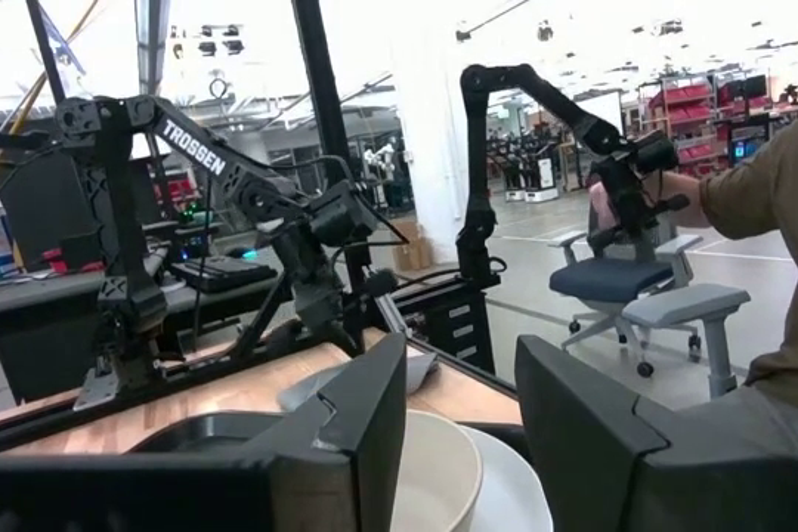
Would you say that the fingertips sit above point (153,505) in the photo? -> Yes.
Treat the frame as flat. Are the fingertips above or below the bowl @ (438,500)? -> Above.
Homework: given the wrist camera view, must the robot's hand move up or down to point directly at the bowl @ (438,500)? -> Down.
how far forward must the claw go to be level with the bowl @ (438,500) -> 7.1 in.
